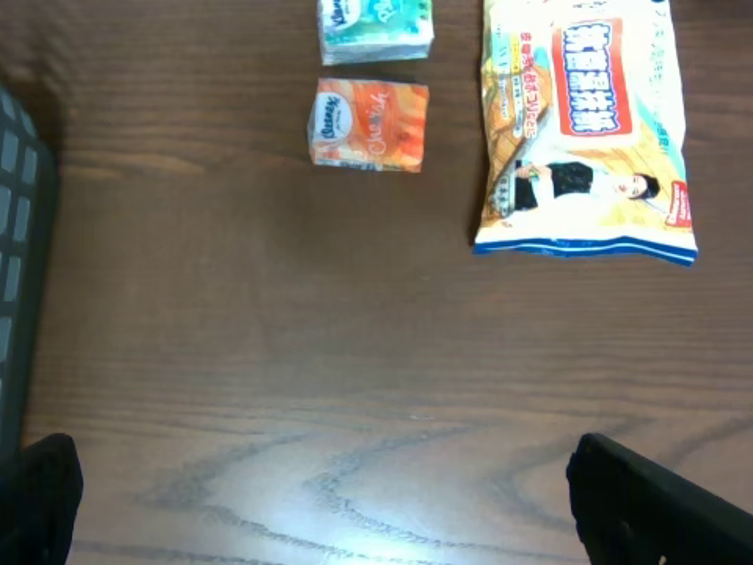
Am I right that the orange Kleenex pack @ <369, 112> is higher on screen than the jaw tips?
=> Yes.
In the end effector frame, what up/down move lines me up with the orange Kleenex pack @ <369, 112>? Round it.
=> Viewed through the wrist-mounted camera, the orange Kleenex pack @ <369, 112> is displaced vertically from the gripper's boresight by 1in up.
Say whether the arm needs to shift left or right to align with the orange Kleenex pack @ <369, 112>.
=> Aligning the TCP with the orange Kleenex pack @ <369, 112> requires a shift to the right.
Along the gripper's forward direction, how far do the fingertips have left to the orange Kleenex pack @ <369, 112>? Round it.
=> The orange Kleenex pack @ <369, 112> lies ahead of the gripper tips, along the gripper axis, by 11in.
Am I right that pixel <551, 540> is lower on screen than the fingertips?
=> Yes.
